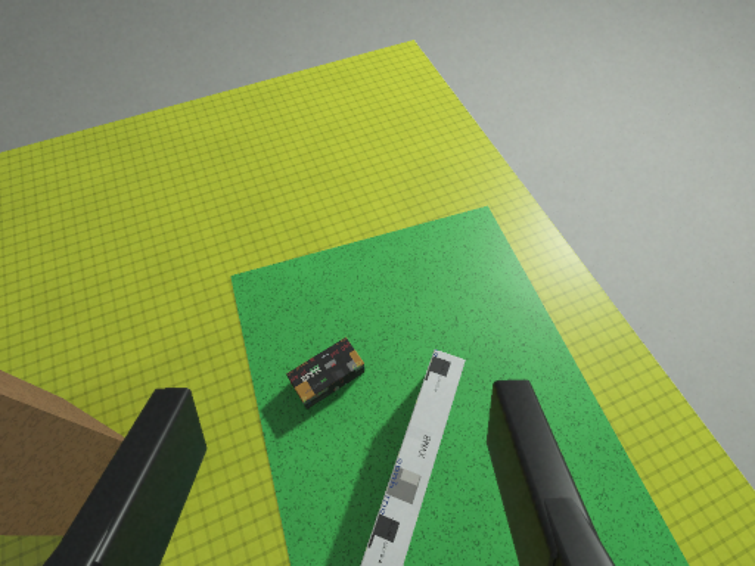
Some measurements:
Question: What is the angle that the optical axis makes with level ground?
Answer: 61°

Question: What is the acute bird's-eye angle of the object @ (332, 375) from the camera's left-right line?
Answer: 34°

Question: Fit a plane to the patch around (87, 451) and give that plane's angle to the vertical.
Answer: 0°

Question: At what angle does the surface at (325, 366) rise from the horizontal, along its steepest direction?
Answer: 0°

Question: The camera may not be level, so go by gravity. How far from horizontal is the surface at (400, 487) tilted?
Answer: 0°

